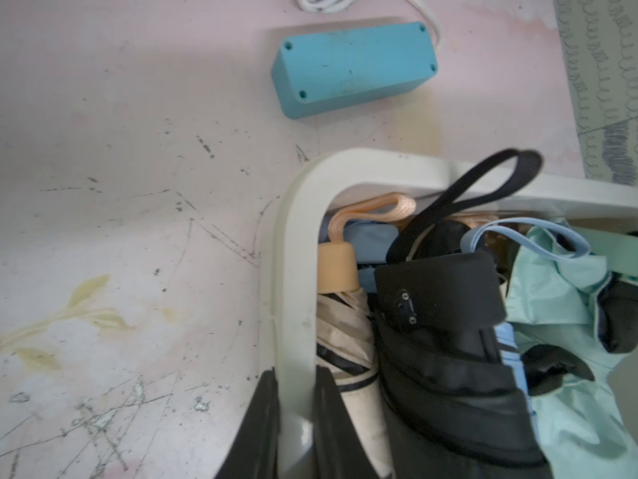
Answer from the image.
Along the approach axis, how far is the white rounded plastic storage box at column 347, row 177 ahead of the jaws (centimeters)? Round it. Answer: 4 centimeters
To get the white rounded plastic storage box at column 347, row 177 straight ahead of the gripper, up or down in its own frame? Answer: up
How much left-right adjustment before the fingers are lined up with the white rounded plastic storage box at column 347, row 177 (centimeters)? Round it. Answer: 2 centimeters right
